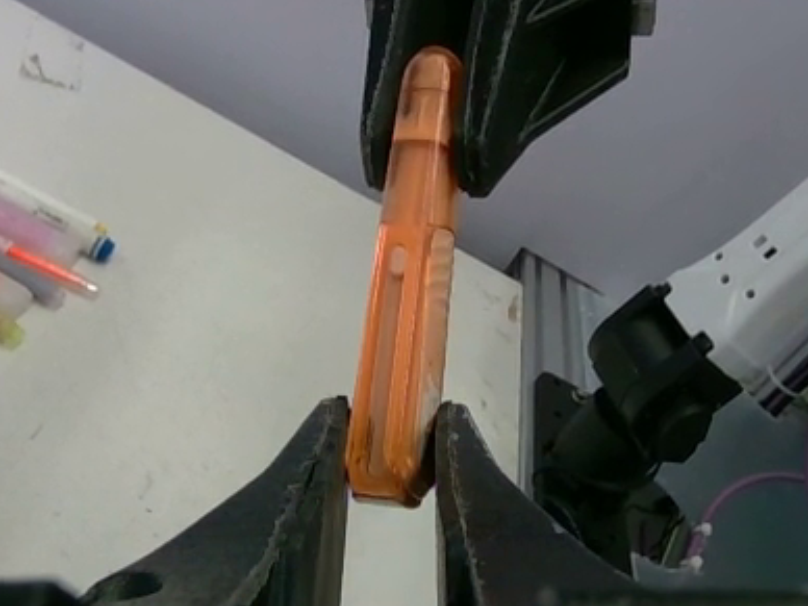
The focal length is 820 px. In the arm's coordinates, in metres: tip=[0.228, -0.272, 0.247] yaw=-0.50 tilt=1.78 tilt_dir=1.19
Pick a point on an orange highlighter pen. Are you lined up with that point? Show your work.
Orange highlighter pen: at (398, 392)
Spot straight below the gripper: (405, 413)
Offset right in the picture ≈ -0.006 m
Offset up in the picture ≈ -0.009 m, after correcting for the viewing angle (in raw pixels, the point is above the landing spot)
Picture right, in the arm's axes = (cos(yaw), sin(yaw)) = (cos(-0.50), sin(-0.50)) = (0.878, -0.479)
Picture up, in the arm's axes = (-sin(yaw), cos(yaw)) = (0.479, 0.878)
Move = offset right · picture right + offset up · picture up = -0.006 · (0.878, -0.479) + (-0.009) · (0.479, 0.878) = (-0.010, -0.005) m
Target = tip + move = (0.228, -0.272) + (-0.010, -0.005) = (0.218, -0.277) m
Length of the move = √((-0.010)² + (-0.005)²) = 0.011 m
Lined up (within 0.02 m)? 0.011 < 0.02, so yes
